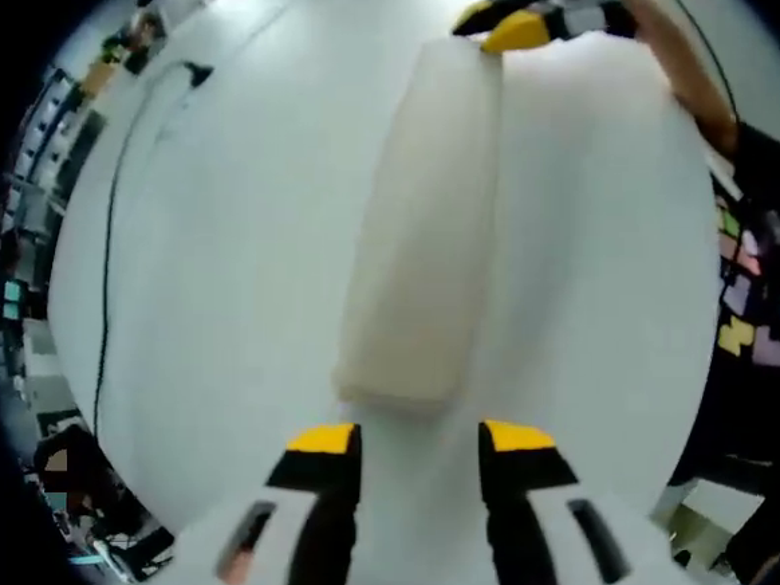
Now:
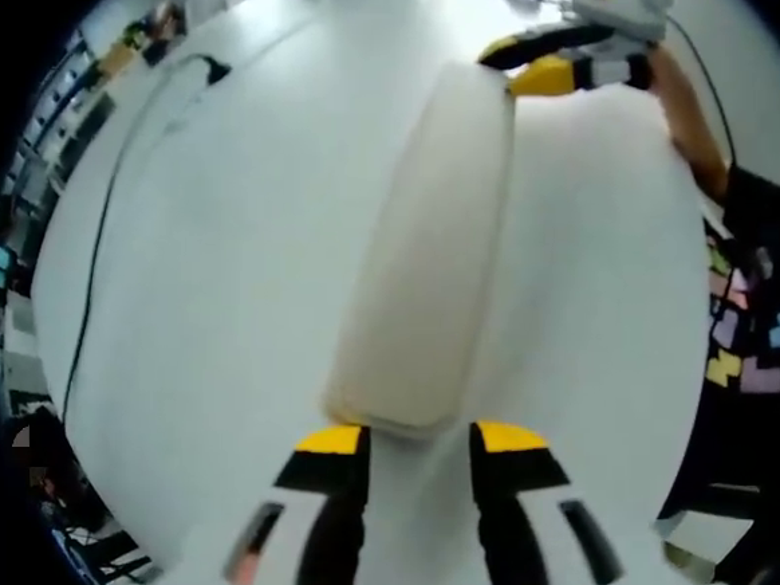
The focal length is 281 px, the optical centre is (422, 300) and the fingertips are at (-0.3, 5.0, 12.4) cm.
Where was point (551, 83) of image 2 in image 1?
[526, 37]
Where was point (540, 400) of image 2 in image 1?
[544, 377]
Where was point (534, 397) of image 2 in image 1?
[537, 374]
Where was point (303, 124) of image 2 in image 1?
[289, 115]
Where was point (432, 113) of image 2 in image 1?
[410, 91]
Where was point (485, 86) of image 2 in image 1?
[463, 55]
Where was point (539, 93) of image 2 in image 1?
[515, 47]
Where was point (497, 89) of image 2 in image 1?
[475, 56]
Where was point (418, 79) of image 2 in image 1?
[400, 54]
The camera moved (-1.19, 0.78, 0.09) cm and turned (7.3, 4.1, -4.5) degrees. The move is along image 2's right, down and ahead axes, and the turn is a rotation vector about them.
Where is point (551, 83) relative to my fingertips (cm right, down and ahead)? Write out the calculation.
In image 1: (526, 37)
Lens distortion: too large to triangulate
Depth by eye ~ 13.0 cm
Right of the camera ~ 8.5 cm
Down from the camera ~ -14.3 cm
Offset = (right, down, depth) - fingertips = (8.5, -14.3, 13.0) - (-0.3, 5.0, 12.4) = (8.8, -19.3, 0.6) cm
Would the fingertips close on that exact spot? no
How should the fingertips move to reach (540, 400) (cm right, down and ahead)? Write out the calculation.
In image 1: (544, 377)
Lens distortion: too large to triangulate
Depth by eye ~ 13.4 cm
Right of the camera ~ 6.3 cm
Down from the camera ~ 5.3 cm
Offset = (right, down, depth) - fingertips = (6.3, 5.3, 13.4) - (-0.3, 5.0, 12.4) = (6.6, 0.3, 1.0) cm
Would the fingertips close on that exact spot? no
